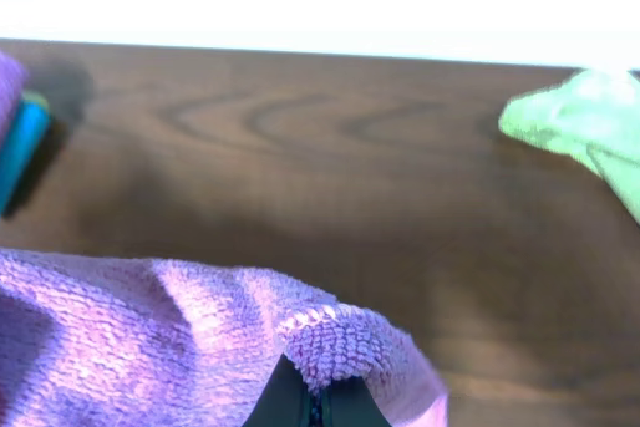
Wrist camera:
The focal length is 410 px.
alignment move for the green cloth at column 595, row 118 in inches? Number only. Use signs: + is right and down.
(10.2, -0.2)

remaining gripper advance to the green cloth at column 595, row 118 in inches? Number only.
11.9

